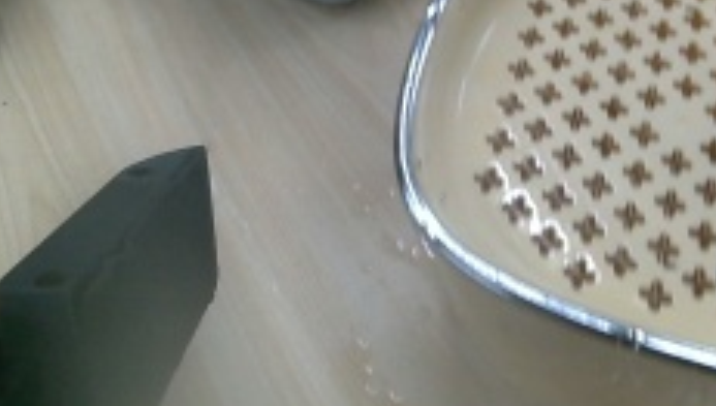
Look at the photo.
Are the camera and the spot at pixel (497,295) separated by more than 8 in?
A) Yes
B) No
B) No
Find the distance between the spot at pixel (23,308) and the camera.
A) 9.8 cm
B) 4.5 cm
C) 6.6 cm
C) 6.6 cm
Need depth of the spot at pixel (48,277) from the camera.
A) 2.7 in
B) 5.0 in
A) 2.7 in
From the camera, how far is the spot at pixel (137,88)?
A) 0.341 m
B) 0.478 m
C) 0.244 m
A) 0.341 m
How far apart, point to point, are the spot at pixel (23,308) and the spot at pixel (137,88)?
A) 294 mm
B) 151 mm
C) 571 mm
A) 294 mm
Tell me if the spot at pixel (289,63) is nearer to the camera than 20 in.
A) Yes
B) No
A) Yes
